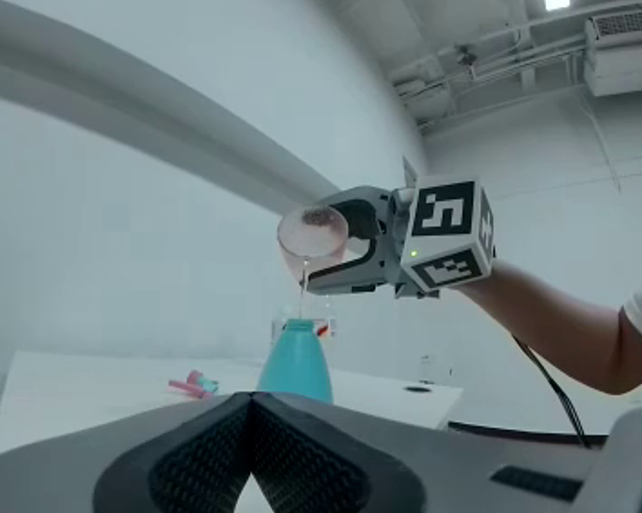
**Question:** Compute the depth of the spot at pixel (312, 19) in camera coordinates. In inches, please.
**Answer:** 52.7 inches or so.

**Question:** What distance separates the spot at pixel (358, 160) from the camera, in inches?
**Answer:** The camera is 57.1 inches from the spot at pixel (358, 160).

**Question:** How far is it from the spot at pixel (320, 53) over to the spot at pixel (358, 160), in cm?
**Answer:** Straight line: 62.1 centimeters.

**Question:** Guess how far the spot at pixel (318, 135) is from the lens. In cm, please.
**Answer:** It's roughly 114.1 centimeters from the lens.

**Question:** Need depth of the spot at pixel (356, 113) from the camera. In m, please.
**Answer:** I'd say 1.548 meters.

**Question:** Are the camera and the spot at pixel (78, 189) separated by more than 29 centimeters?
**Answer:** Yes.

